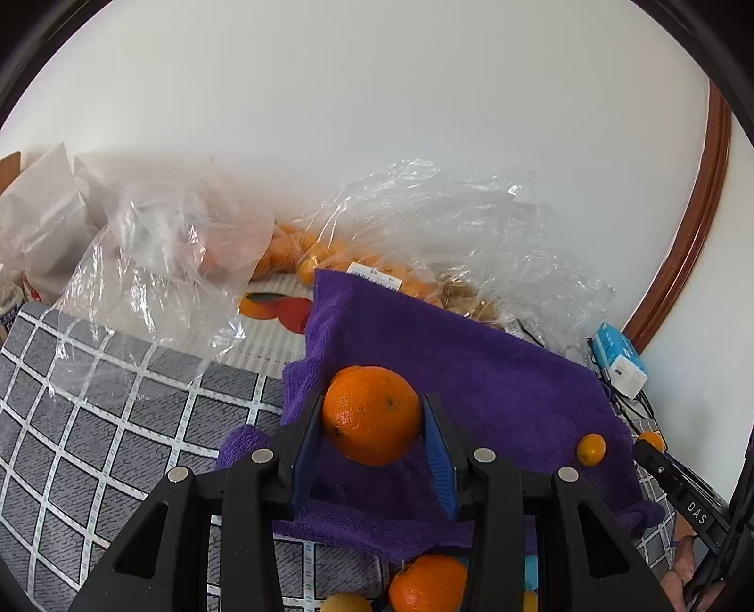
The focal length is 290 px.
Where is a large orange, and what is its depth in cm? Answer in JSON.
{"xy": [371, 414], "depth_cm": 9.8}
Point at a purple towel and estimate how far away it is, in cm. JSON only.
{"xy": [495, 372], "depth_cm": 28.1}
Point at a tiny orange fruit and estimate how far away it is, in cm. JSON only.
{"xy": [590, 450], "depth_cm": 20.0}
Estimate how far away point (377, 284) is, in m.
0.27
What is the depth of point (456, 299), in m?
0.33
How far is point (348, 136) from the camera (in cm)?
29.4
